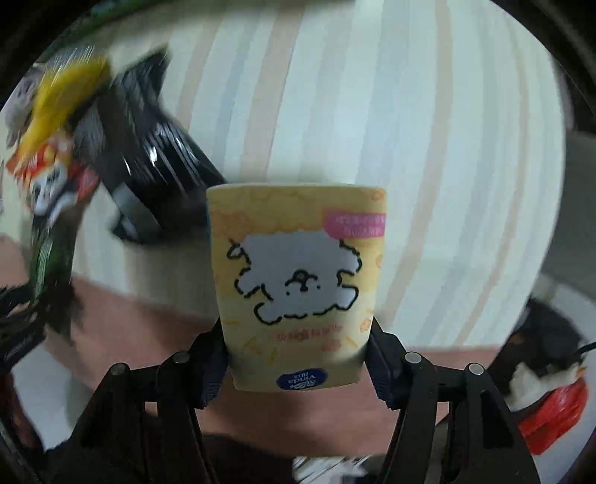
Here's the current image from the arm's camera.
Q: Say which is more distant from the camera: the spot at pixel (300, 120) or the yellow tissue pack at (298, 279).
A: spot at pixel (300, 120)
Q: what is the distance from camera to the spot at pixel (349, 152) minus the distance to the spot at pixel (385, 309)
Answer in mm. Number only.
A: -30
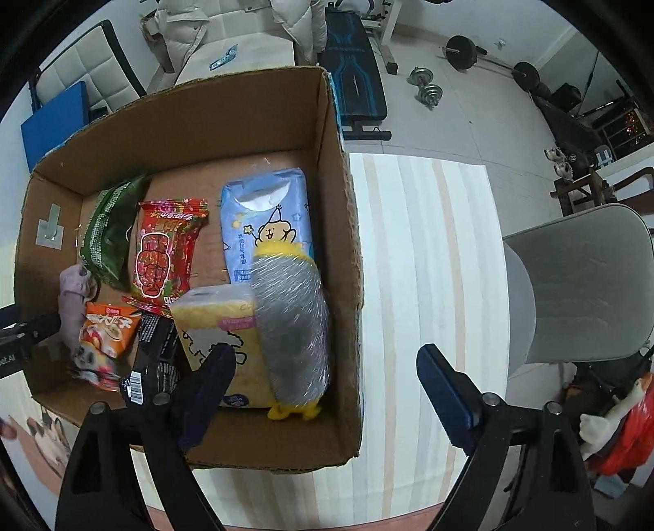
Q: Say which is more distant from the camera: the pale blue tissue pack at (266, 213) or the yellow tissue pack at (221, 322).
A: pale blue tissue pack
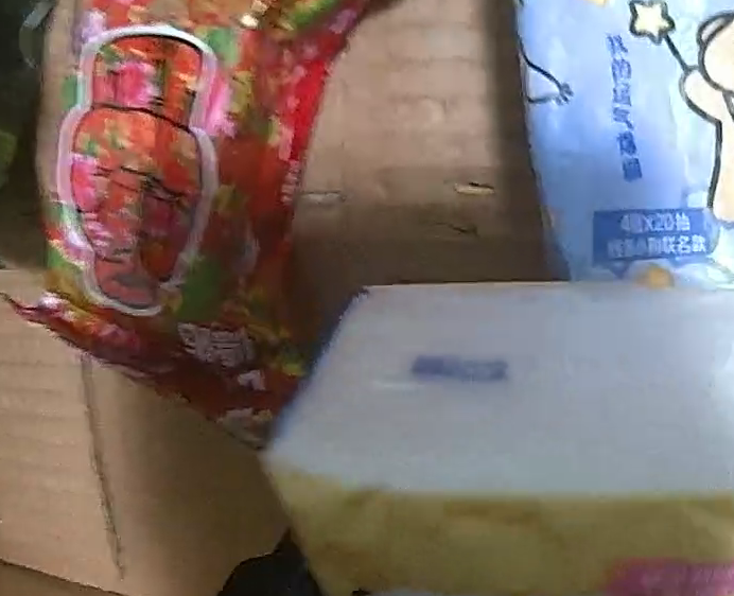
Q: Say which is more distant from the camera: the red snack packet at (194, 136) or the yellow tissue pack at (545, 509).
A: red snack packet
